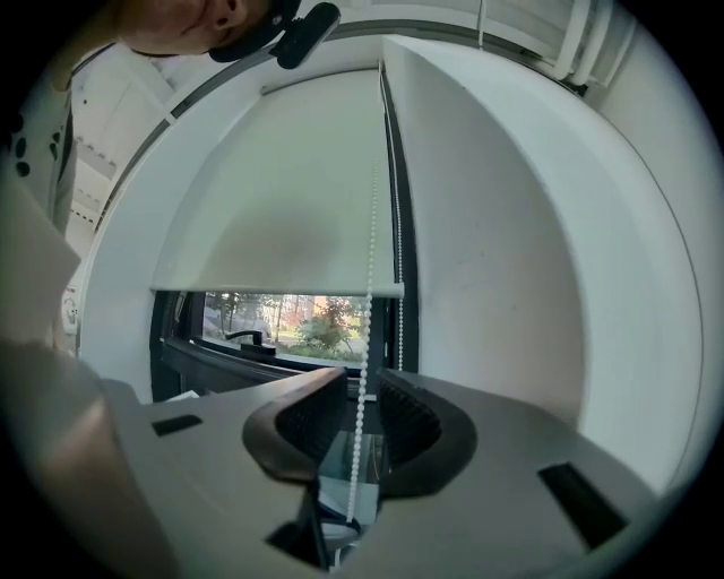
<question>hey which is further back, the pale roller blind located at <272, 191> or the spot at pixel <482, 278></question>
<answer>pale roller blind located at <272, 191></answer>
